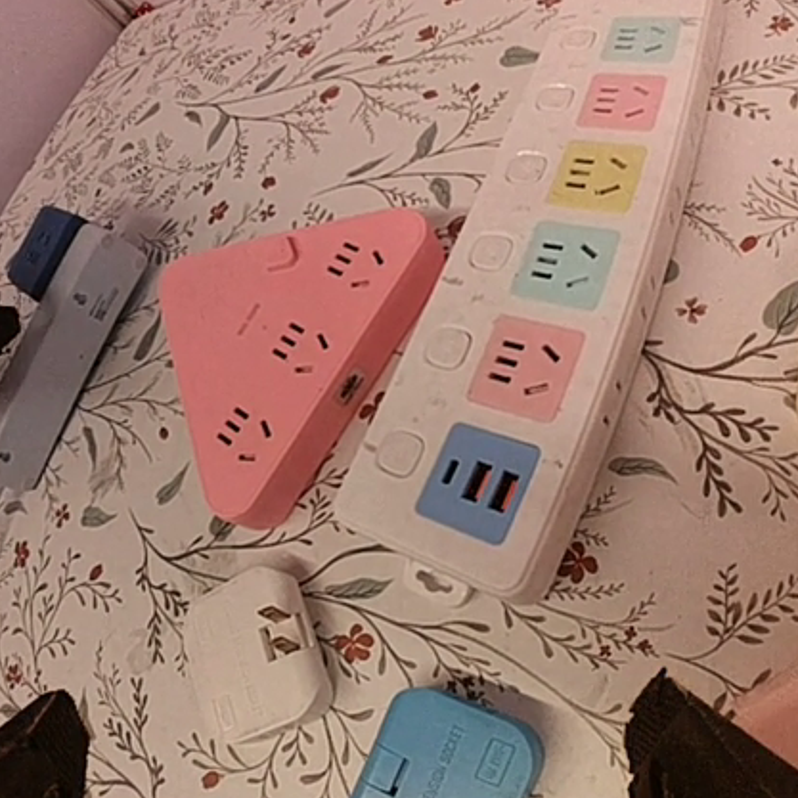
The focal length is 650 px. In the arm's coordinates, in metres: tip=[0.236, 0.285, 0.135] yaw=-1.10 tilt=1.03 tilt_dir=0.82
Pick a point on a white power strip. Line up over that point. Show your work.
White power strip: pixel (475, 467)
Going straight down, the gripper lands at: (551, 715)
Error right in the picture ≈ -0.010 m
Error up in the picture ≈ 0.080 m
Picture right, in the arm's axes = (cos(yaw), sin(yaw)) = (cos(-1.10), sin(-1.10)) = (0.454, -0.891)
Picture up, in the arm's axes = (-sin(yaw), cos(yaw)) = (0.891, 0.454)
Move = error right * picture right + error up * picture up = -0.010 * (0.454, -0.891) + 0.080 * (0.891, 0.454) = (0.067, 0.045) m
New position = tip + move = (0.236, 0.285) + (0.067, 0.045) = (0.303, 0.330) m
Distance to move = sqrt(0.067^2 + 0.045^2) = 0.081 m
Lined up before the move (within 0.02 m)? 0.081 >= 0.02, so no
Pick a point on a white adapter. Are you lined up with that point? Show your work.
White adapter: pixel (259, 674)
Going straight down, the gripper lands at: (551, 715)
Error right in the picture ≈ -0.106 m
Error up in the picture ≈ 0.020 m
Picture right, in the arm's axes = (cos(yaw), sin(yaw)) = (cos(-1.10), sin(-1.10)) = (0.454, -0.891)
Picture up, in the arm's axes = (-sin(yaw), cos(yaw)) = (0.891, 0.454)
Move = error right * picture right + error up * picture up = -0.106 * (0.454, -0.891) + 0.020 * (0.891, 0.454) = (-0.030, 0.104) m
New position = tip + move = (0.236, 0.285) + (-0.030, 0.104) = (0.206, 0.389) m
Distance to move = sqrt((-0.030)^2 + 0.104^2) = 0.108 m
Lined up (within 0.02 m)? 0.108 >= 0.02, so no
